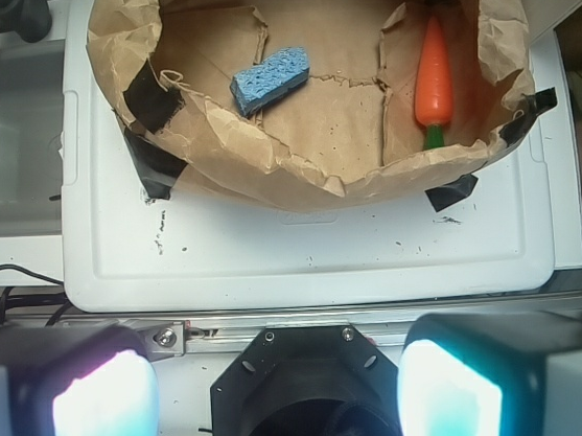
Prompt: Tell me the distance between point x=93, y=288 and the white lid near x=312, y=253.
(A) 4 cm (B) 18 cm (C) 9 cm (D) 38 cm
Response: (B) 18 cm

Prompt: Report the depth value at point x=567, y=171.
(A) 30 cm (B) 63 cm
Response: (A) 30 cm

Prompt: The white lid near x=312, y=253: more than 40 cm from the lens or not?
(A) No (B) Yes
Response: (A) No

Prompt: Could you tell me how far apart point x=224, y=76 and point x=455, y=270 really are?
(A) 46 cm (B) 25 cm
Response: (B) 25 cm

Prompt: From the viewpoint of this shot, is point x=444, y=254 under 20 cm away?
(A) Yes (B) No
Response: (B) No

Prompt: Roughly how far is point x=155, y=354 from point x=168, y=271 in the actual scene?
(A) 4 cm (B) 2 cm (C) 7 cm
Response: (C) 7 cm

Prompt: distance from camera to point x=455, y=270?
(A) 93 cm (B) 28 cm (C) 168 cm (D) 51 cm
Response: (B) 28 cm

